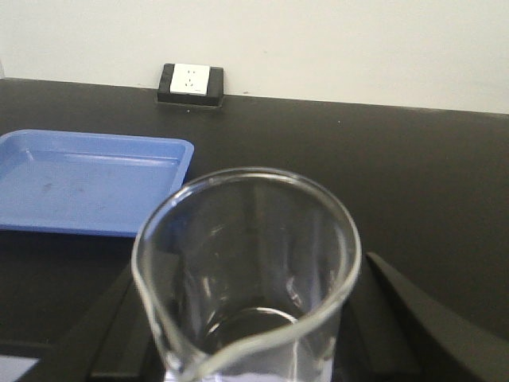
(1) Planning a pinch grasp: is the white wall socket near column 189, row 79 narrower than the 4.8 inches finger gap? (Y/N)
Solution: Y
